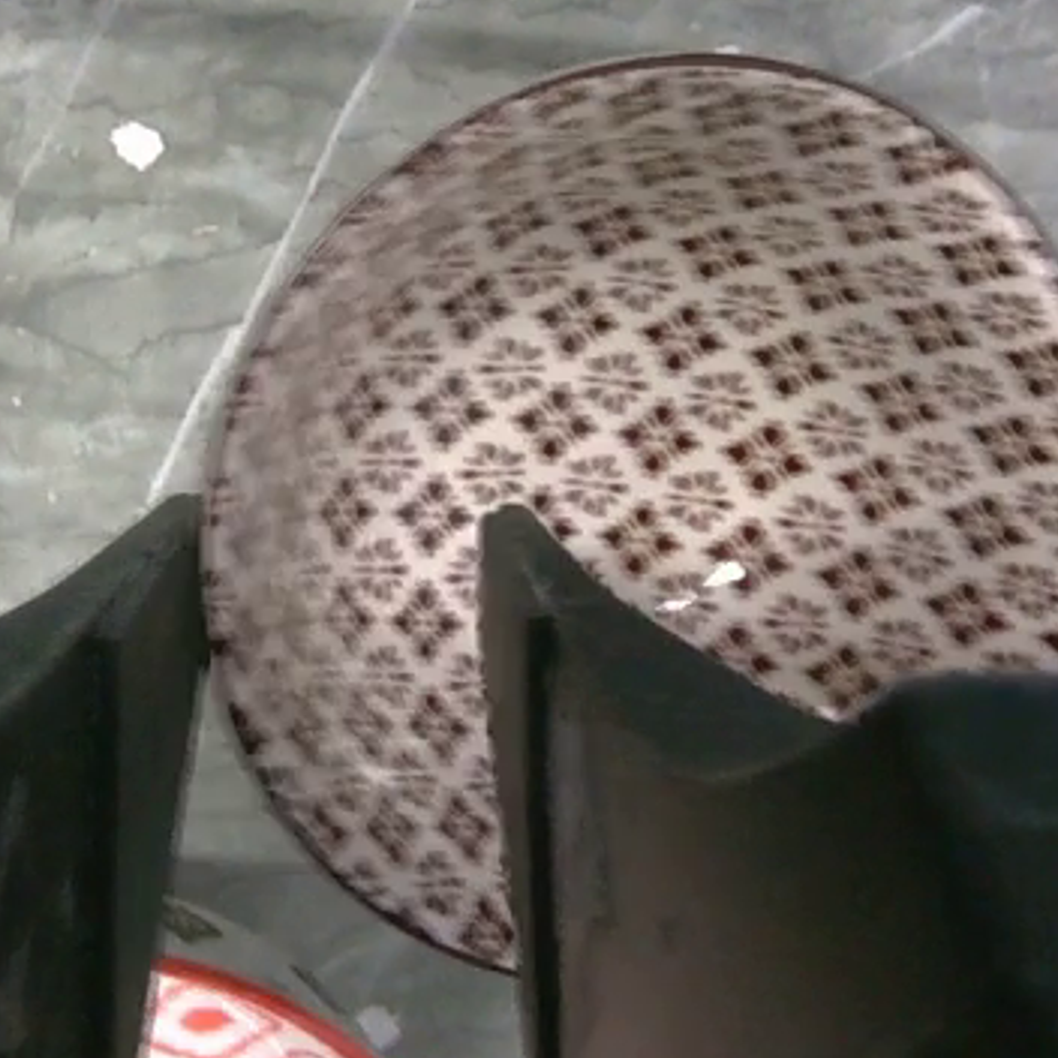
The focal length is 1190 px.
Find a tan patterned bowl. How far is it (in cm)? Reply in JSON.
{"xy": [731, 395], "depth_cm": 17.6}
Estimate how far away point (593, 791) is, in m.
0.072
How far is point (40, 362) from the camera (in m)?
0.187
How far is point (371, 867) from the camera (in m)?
0.146
